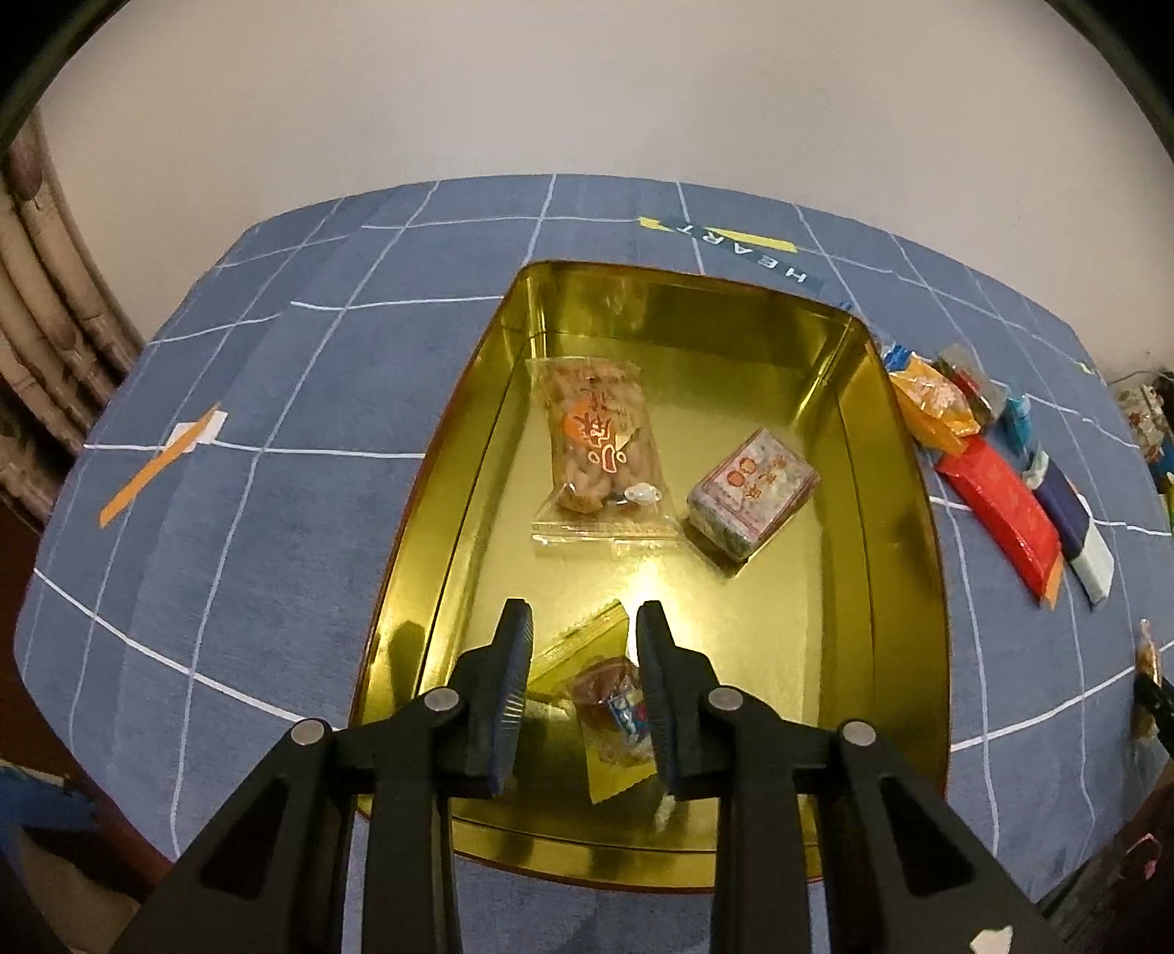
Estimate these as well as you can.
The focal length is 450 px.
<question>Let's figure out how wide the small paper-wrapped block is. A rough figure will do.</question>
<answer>About 3cm.</answer>
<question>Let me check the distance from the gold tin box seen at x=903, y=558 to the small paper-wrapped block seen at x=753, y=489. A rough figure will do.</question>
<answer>About 7cm.</answer>
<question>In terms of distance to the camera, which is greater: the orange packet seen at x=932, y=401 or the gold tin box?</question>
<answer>The orange packet.</answer>
